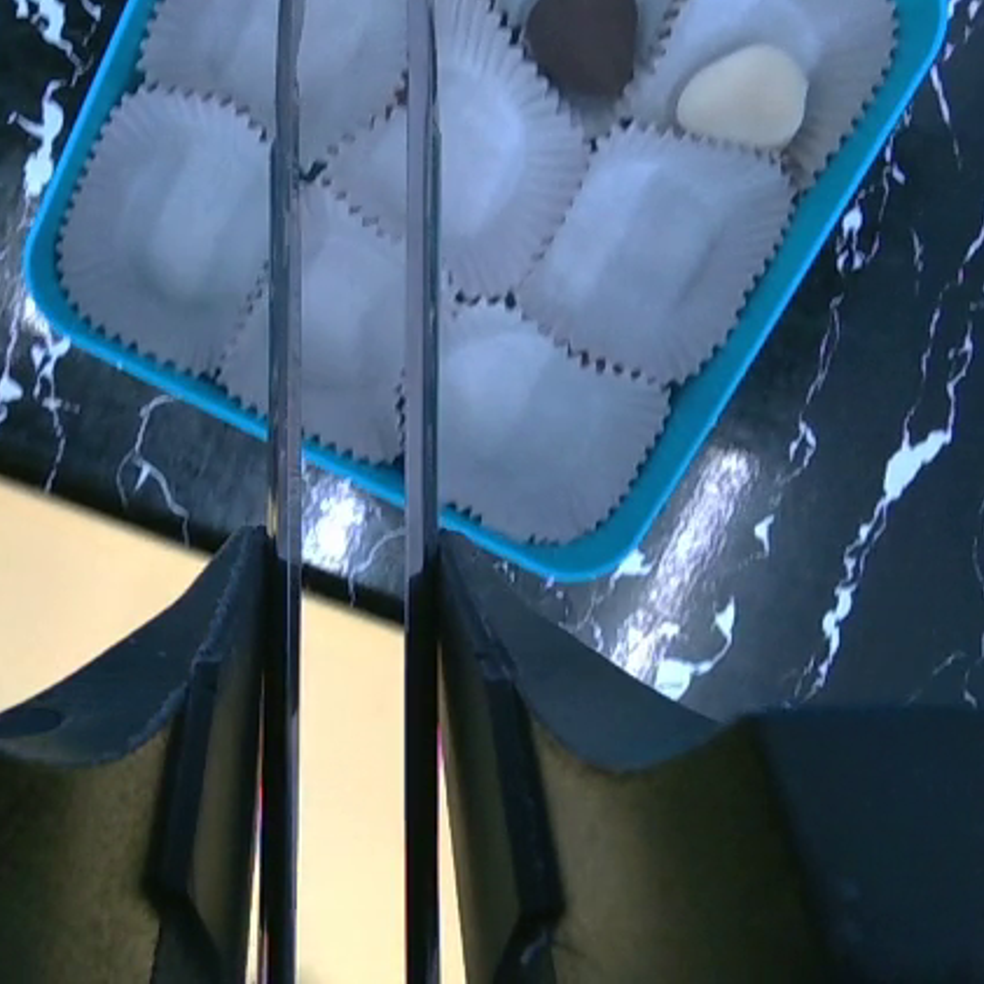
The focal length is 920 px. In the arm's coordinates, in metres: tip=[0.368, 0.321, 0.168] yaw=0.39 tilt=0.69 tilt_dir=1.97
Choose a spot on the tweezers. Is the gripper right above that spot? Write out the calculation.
Tweezers: pixel (272, 856)
Spot straight below the gripper: (360, 419)
Gap right in the picture ≈ -0.009 m
Gap up in the picture ≈ -0.025 m
Picture right, in the arm's axes = (cos(yaw), sin(yaw)) = (cos(0.39), sin(0.39)) = (0.925, 0.380)
Picture up, in the arm's axes = (-sin(yaw), cos(yaw)) = (-0.380, 0.925)
Move = gap right × picture right + gap up × picture up = -0.009 × (0.925, 0.380) + (-0.025) × (-0.380, 0.925) = (0.001, -0.027) m
New position = tip + move = (0.368, 0.321) + (0.001, -0.027) = (0.369, 0.294) m
Distance to move = √(0.001² + (-0.027)²) = 0.027 m
Lined up (within 0.02 m)? 0.027 ≥ 0.02, so no
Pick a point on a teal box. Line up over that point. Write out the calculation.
Teal box: pixel (583, 552)
Spot straight below the gripper: (360, 419)
Gap right in the picture ≈ 0.066 m
Gap up in the picture ≈ -0.038 m
Picture right, in the arm's axes = (cos(yaw), sin(yaw)) = (cos(0.39), sin(0.39)) = (0.925, 0.380)
Picture up, in the arm's axes = (-sin(yaw), cos(yaw)) = (-0.380, 0.925)
Move = gap right × picture right + gap up × picture up = 0.066 × (0.925, 0.380) + (-0.038) × (-0.380, 0.925) = (0.075, -0.010) m
New position = tip + move = (0.368, 0.321) + (0.075, -0.010) = (0.443, 0.311) m
Distance to move = √(0.075² + (-0.010)²) = 0.076 m
Lined up before moving (within 0.02 m)? 0.076 ≥ 0.02, so no
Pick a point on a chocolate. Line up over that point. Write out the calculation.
Chocolate: pixel (583, 19)
Spot straight below the gripper: (360, 419)
Gap right in the picture ≈ 0.064 m
Gap up in the picture ≈ 0.113 m
Picture right, in the arm's axes = (cos(yaw), sin(yaw)) = (cos(0.39), sin(0.39)) = (0.925, 0.380)
Picture up, in the arm's axes = (-sin(yaw), cos(yaw)) = (-0.380, 0.925)
Move = gap right × picture right + gap up × picture up = 0.064 × (0.925, 0.380) + 0.113 × (-0.380, 0.925) = (0.016, 0.129) m
New position = tip + move = (0.368, 0.321) + (0.016, 0.129) = (0.384, 0.450) m
Distance to move = √(0.016² + 0.129²) = 0.130 m
Lined up before moving (within 0.02 m)? 0.130 ≥ 0.02, so no
